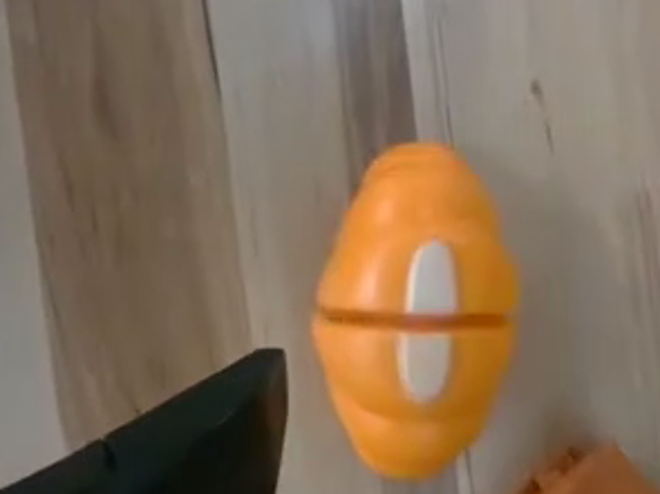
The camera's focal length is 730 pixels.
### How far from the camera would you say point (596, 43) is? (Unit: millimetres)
About 171 mm.

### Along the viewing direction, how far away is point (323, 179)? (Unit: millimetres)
Depth: 172 mm.

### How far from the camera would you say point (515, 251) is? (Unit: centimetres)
I'd say 17.1 cm.

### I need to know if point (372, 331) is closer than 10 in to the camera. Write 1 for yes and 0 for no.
1

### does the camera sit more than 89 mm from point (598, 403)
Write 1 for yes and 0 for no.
1

